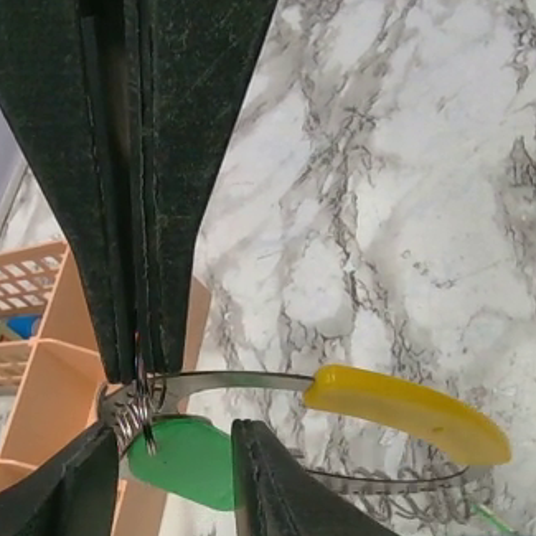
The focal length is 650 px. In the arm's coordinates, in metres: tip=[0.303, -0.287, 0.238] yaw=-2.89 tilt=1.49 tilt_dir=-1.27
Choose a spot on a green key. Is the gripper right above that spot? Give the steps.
Green key: pixel (190, 465)
Spot straight below the gripper: (174, 435)
Offset right in the image: about -0.001 m
Offset up in the image: about -0.004 m
Image right, in the arm's axes = (cos(yaw), sin(yaw)) = (cos(-2.89), sin(-2.89)) = (-0.969, -0.249)
Image up, in the arm's axes = (-sin(yaw), cos(yaw)) = (0.249, -0.969)
Move = offset right * image right + offset up * image up = -0.001 * (-0.969, -0.249) + (-0.004) * (0.249, -0.969) = (0.000, 0.004) m
Goal = tip + move = (0.303, -0.287) + (0.000, 0.004) = (0.303, -0.283) m
Length of the move = sqrt(0.000^2 + 0.004^2) = 0.004 m
Lined up (within 0.02 m)? 0.004 < 0.02, so yes
